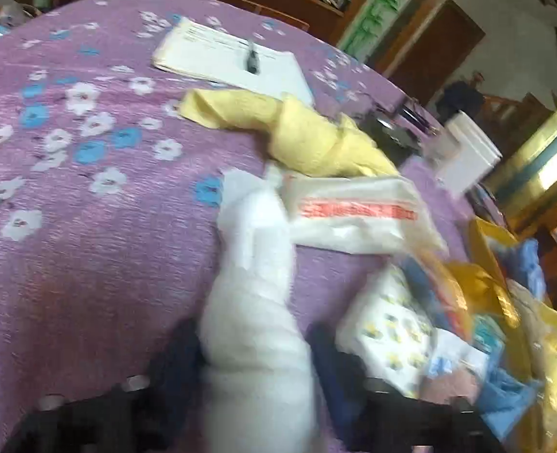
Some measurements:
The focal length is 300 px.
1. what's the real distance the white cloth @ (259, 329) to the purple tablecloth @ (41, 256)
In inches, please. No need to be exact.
About 4 inches, straight-line.
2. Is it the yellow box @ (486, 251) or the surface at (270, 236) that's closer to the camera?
That would be the surface at (270, 236).
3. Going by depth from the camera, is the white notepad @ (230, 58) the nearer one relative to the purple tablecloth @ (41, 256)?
no
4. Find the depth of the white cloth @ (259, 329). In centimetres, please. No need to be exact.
Somewhere near 10 centimetres.
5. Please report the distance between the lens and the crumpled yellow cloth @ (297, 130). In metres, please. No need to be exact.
Maybe 0.19 metres.
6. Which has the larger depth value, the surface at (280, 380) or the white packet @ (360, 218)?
The white packet @ (360, 218) lies farther out.
